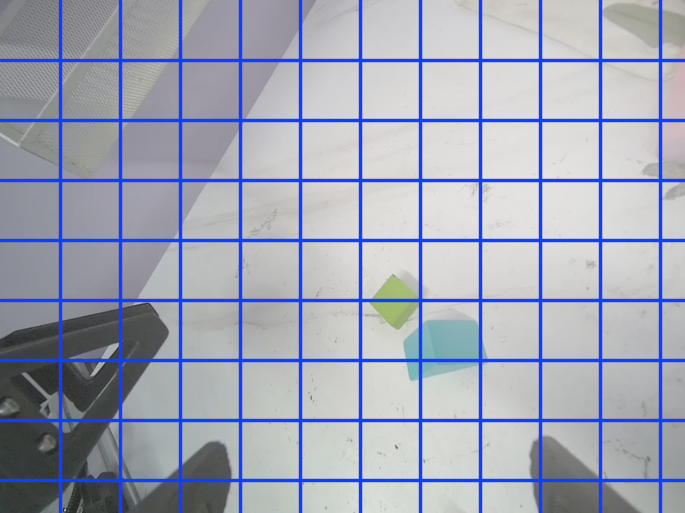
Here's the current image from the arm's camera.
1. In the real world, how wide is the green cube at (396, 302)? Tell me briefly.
I'd estimate 3.2 cm.
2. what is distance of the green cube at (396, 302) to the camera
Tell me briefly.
Close to 25.1 cm.
